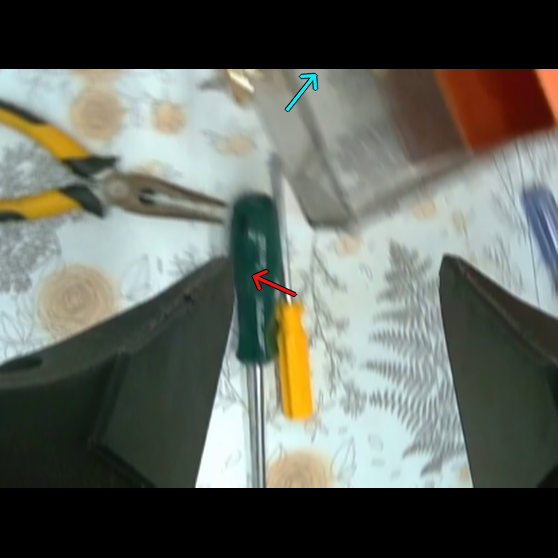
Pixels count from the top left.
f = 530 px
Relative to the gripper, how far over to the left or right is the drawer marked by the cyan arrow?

Left by 17mm.

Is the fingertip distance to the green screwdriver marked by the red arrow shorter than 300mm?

Yep.

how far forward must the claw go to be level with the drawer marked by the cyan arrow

199mm.

